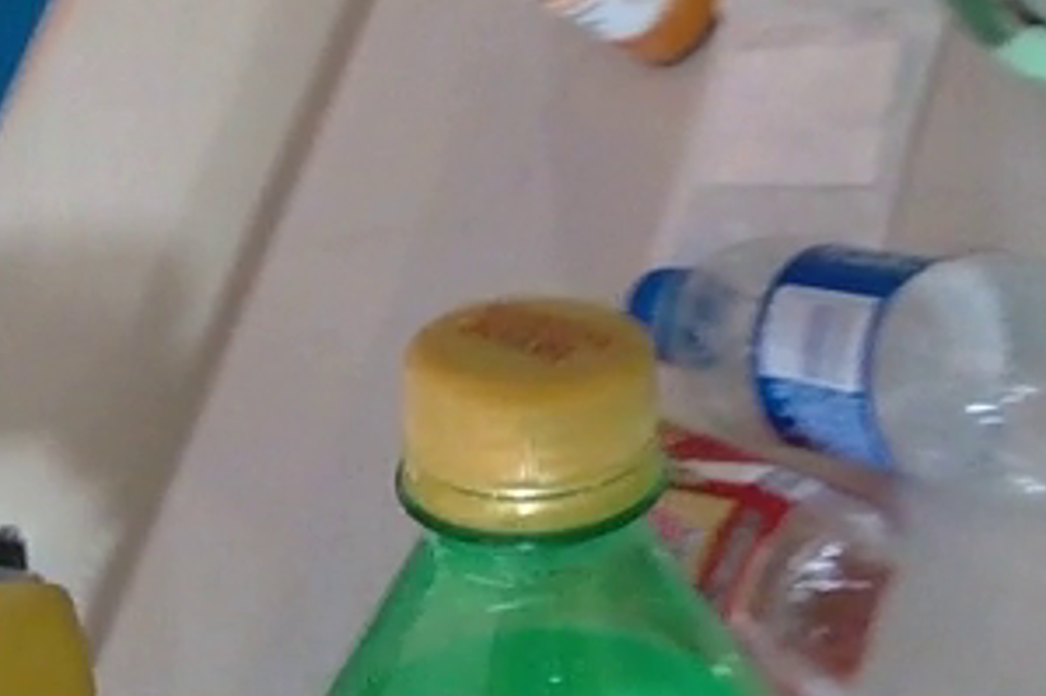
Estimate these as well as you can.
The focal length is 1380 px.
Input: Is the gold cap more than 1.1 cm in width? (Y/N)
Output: Y.
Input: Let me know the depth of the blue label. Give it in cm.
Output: 35.0 cm.
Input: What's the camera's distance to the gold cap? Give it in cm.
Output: 14.8 cm.
